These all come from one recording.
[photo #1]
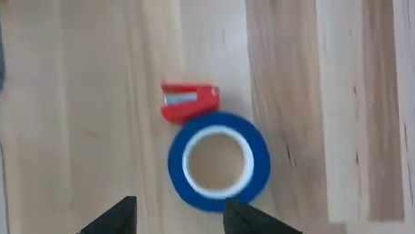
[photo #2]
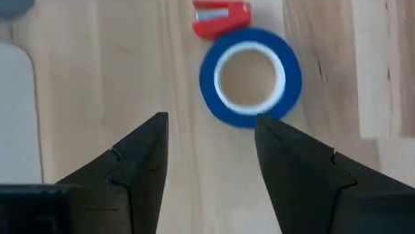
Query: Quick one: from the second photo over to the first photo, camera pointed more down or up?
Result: up
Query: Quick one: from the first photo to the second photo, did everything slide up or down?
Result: up
